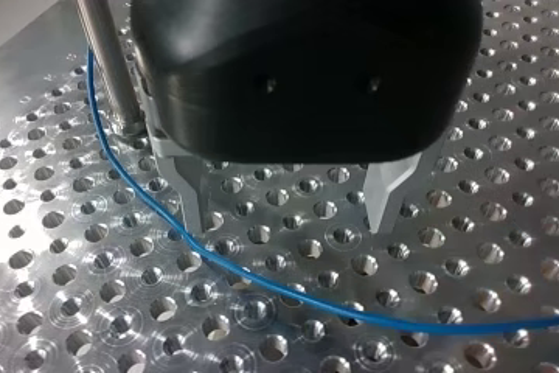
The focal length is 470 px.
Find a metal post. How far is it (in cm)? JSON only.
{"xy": [93, 19], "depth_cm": 18.0}
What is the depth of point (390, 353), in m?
0.15
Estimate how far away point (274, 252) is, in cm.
17.4
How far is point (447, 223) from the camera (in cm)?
17.8
